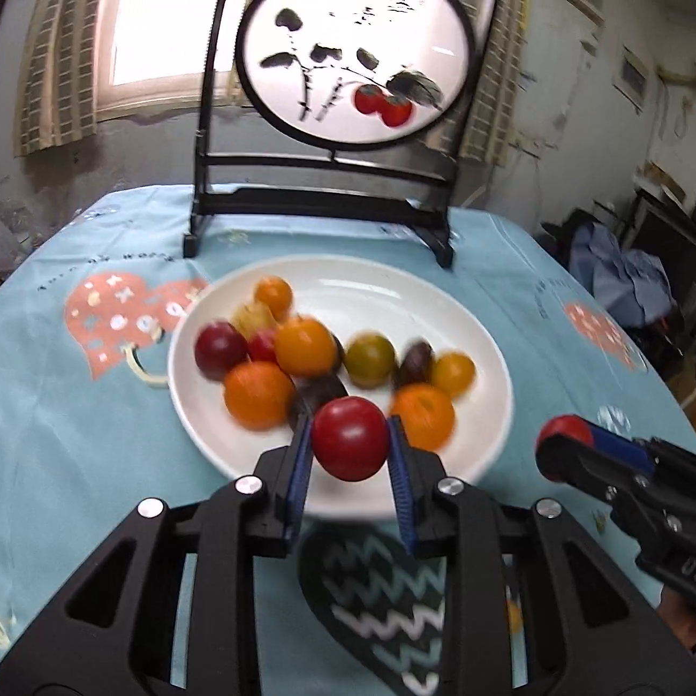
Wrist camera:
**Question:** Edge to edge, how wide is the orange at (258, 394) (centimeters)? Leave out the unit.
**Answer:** 4.3

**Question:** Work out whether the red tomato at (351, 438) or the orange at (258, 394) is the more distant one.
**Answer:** orange

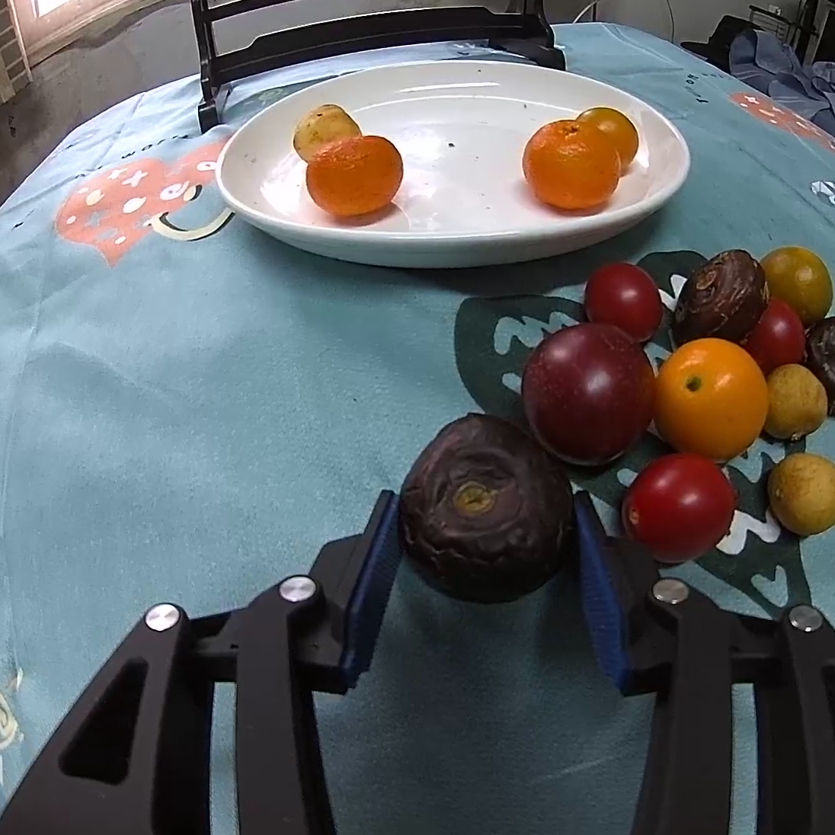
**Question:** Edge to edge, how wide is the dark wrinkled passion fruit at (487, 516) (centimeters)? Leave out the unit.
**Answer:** 4.3

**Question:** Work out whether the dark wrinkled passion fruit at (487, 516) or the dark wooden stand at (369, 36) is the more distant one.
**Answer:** dark wooden stand

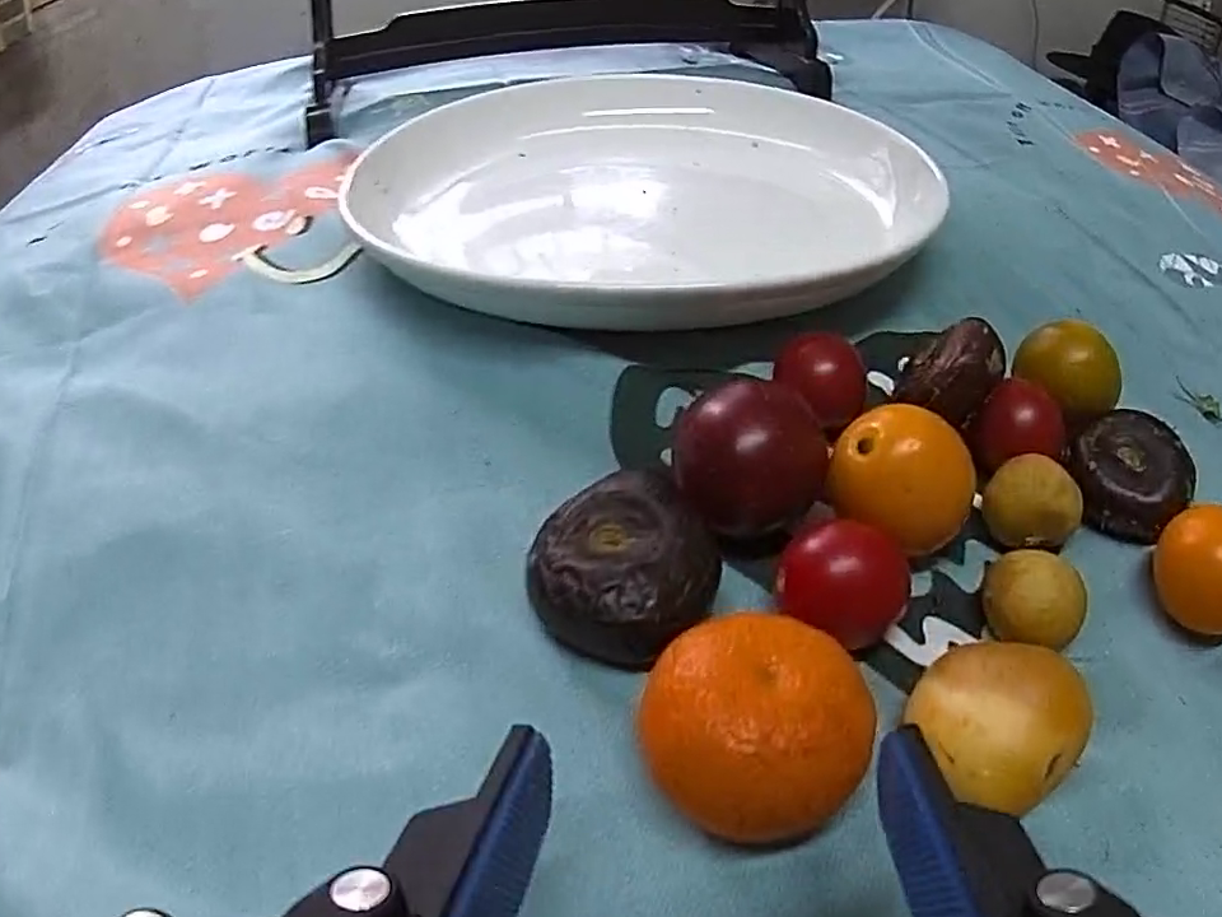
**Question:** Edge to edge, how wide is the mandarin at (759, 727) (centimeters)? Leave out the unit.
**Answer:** 4.4

